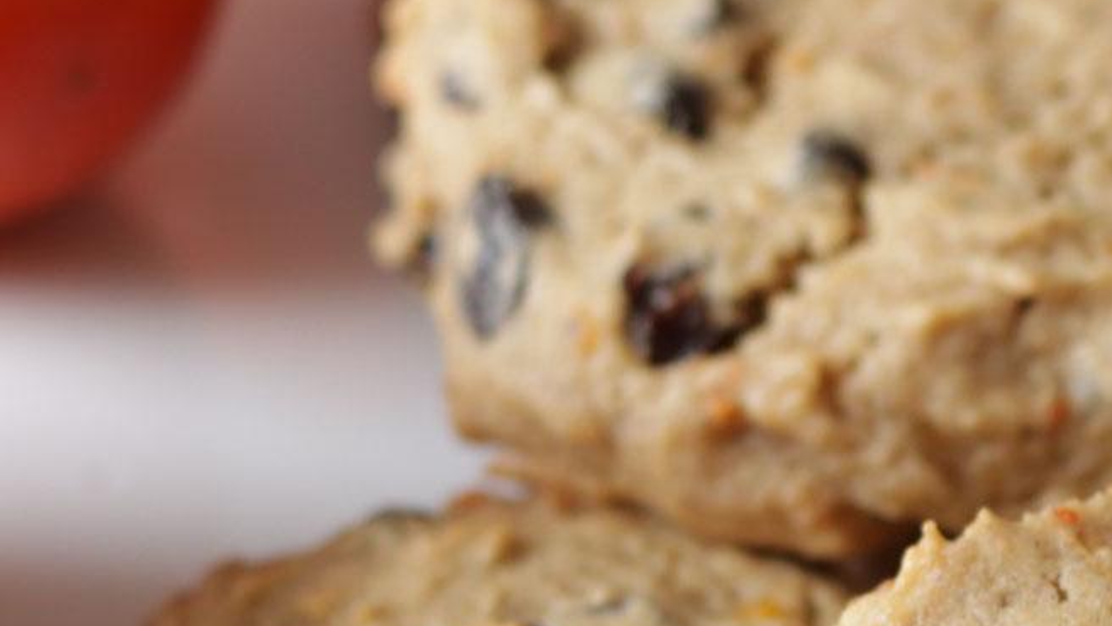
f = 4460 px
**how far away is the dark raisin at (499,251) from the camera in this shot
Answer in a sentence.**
It's 285 mm away.

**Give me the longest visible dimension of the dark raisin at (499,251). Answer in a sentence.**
I make the dark raisin at (499,251) about 10 mm.

